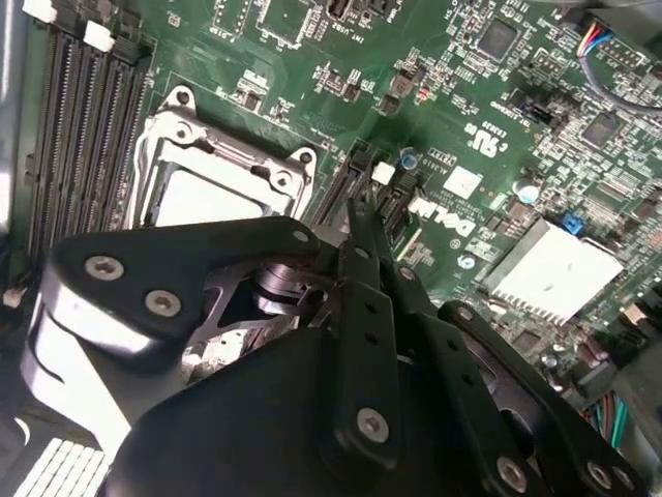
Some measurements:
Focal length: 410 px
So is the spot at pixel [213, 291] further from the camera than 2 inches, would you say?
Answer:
Yes
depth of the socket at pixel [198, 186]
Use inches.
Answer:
7.2 inches
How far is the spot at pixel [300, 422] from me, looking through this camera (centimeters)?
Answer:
6.8 centimeters
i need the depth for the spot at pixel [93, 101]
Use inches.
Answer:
6.6 inches
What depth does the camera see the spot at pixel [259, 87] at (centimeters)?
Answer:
16.5 centimeters
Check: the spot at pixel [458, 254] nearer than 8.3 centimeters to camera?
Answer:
No
